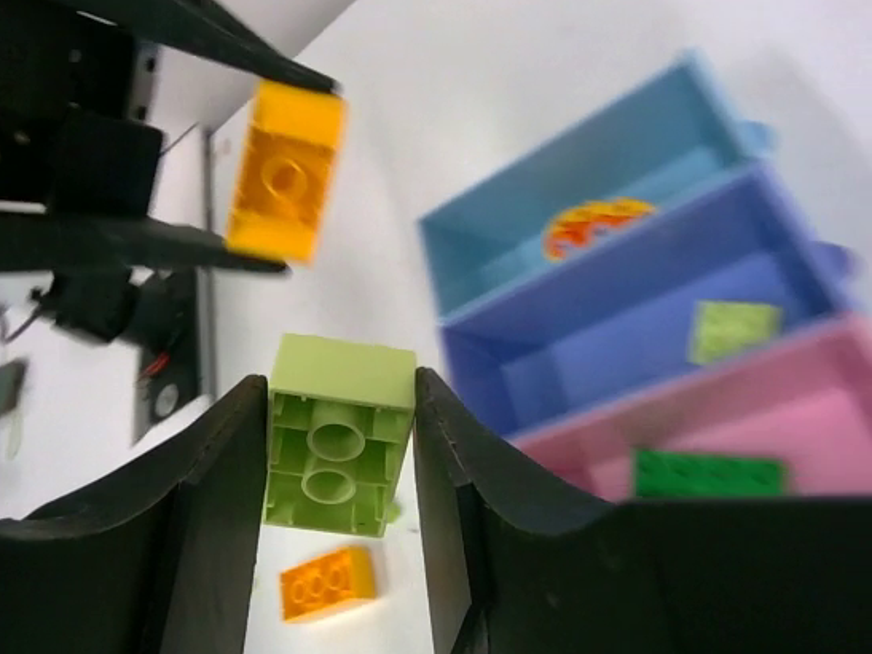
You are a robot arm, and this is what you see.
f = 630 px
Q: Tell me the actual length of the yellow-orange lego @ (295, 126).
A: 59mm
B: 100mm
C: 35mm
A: A
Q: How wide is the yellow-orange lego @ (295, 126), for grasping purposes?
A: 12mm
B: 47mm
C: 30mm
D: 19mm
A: C
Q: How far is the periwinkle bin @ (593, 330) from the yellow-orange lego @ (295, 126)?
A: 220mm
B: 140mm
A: A
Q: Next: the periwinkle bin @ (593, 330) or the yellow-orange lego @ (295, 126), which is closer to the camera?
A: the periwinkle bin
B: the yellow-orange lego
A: B
